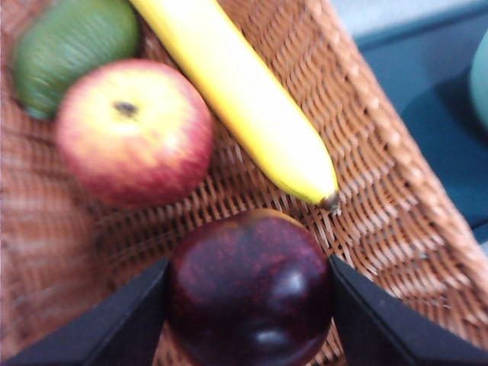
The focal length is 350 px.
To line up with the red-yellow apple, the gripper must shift left.
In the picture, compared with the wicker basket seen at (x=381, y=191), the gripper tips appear lower.
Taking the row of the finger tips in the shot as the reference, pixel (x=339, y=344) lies below it.
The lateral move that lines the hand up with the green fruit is 3.5 inches left.
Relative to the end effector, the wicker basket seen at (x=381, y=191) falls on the right.
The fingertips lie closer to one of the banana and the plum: the plum.
